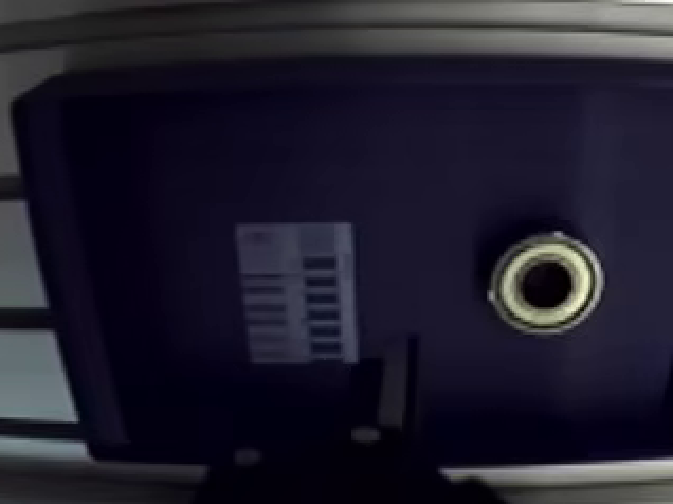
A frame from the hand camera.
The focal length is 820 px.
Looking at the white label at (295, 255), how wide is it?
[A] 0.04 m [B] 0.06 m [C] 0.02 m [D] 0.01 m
A
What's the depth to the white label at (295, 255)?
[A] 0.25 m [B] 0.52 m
A
